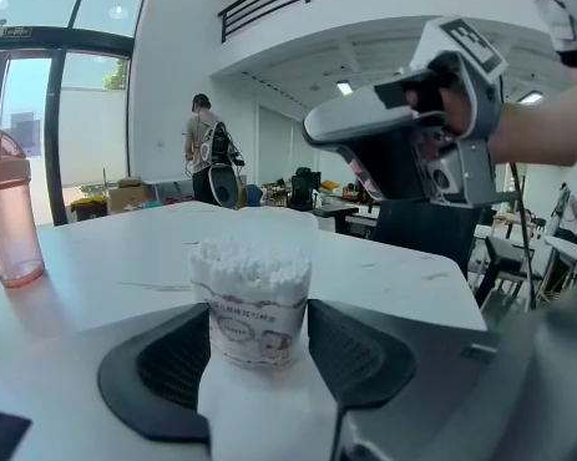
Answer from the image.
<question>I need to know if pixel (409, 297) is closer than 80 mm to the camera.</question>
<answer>no</answer>
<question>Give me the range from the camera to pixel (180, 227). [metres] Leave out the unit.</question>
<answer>0.338</answer>
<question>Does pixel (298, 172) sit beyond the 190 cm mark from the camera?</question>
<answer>yes</answer>
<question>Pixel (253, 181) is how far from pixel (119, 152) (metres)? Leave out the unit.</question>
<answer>2.252</answer>
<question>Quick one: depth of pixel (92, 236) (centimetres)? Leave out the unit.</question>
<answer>23.7</answer>
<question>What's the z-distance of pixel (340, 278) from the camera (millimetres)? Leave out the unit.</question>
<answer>227</answer>
